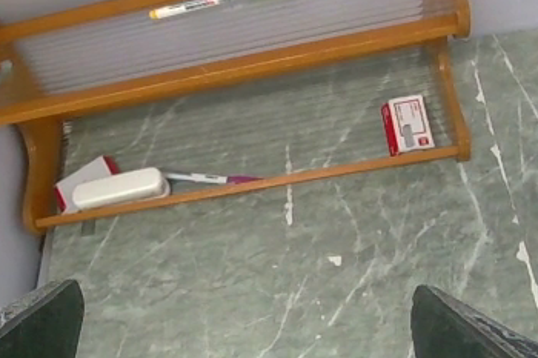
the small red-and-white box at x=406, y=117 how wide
4.6 cm.

